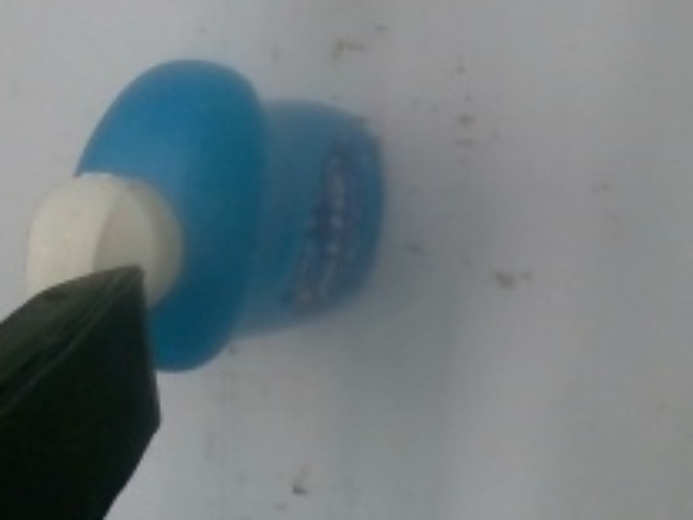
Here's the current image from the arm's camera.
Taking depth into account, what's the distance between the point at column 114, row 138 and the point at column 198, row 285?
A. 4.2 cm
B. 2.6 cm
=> A
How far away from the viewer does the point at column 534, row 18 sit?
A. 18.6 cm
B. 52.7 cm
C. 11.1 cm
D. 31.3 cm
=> D
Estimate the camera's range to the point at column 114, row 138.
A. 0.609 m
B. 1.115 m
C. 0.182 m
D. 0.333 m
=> C
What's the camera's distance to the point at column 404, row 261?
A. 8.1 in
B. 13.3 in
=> B
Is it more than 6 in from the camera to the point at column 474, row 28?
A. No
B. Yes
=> B
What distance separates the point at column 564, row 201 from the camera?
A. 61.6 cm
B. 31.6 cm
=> B
